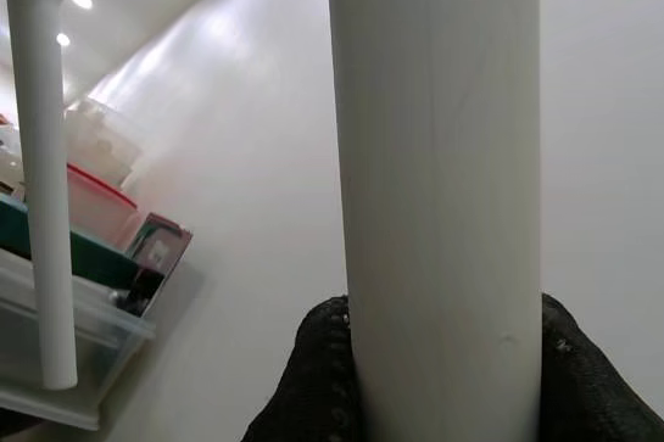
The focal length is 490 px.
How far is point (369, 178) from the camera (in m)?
0.065
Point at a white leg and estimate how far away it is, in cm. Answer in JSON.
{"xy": [439, 240], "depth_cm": 6.1}
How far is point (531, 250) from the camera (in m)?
0.068
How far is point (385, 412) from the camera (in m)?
0.068
